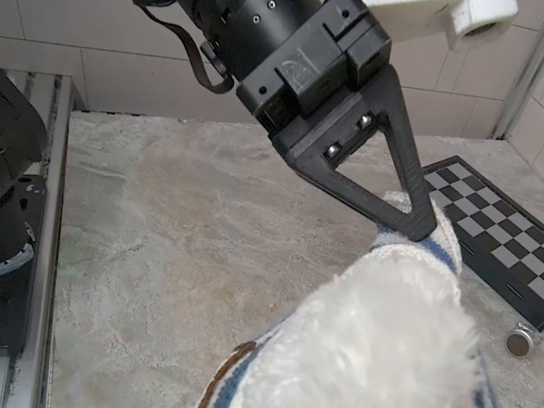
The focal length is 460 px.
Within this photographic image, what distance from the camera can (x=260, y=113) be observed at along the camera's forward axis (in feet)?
0.722

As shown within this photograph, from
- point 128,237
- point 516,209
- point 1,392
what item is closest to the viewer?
point 1,392

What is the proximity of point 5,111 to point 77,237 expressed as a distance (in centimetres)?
15.1

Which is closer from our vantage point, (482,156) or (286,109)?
(286,109)

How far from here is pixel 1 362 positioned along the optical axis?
375 mm

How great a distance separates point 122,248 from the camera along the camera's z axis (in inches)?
18.91

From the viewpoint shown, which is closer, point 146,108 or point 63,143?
point 63,143

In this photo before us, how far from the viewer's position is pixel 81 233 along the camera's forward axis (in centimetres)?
48.7

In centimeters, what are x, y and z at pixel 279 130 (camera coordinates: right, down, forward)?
(0.5, -3.3, 23.9)

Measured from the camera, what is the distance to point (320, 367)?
0.083 metres

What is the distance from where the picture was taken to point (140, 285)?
44.8cm

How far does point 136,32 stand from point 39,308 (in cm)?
38.8

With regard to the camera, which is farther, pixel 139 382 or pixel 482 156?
pixel 482 156

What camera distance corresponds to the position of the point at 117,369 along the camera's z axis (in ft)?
1.254

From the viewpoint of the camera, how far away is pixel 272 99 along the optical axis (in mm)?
210

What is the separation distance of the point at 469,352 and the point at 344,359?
0.99 inches

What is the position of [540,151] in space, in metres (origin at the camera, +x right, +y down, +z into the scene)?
(0.486, -0.089, 0.774)

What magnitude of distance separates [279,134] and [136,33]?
0.508 metres

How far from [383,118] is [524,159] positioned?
711mm

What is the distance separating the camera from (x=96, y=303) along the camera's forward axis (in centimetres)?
42.7

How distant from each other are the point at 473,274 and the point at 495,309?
0.172 ft

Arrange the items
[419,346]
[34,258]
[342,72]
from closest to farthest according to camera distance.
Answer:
1. [419,346]
2. [342,72]
3. [34,258]

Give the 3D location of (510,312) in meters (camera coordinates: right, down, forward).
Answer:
(0.279, 0.119, 0.486)
